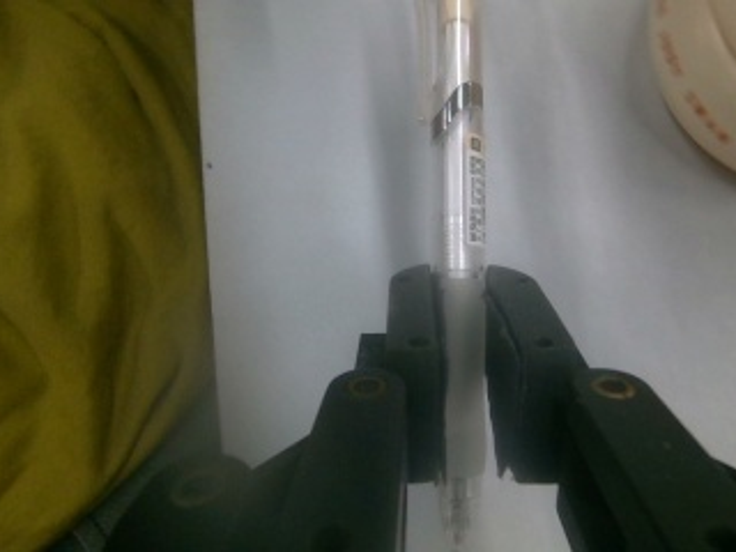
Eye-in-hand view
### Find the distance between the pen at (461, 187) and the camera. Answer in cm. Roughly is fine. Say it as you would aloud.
nine centimetres

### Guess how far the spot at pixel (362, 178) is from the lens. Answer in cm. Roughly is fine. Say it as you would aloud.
sixteen centimetres

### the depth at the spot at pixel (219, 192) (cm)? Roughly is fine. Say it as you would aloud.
seventeen centimetres

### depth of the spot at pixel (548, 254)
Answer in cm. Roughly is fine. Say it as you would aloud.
fifteen centimetres

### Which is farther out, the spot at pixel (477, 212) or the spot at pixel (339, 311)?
the spot at pixel (339, 311)

